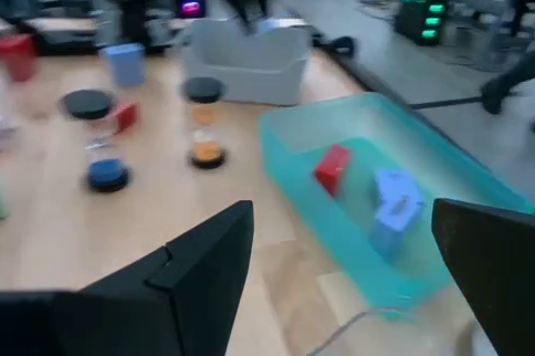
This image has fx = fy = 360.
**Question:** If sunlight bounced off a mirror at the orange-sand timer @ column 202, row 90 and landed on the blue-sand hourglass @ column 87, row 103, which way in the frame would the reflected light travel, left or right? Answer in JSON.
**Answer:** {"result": "left"}

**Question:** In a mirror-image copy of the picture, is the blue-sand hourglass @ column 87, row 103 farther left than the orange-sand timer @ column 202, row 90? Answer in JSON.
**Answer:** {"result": "no"}

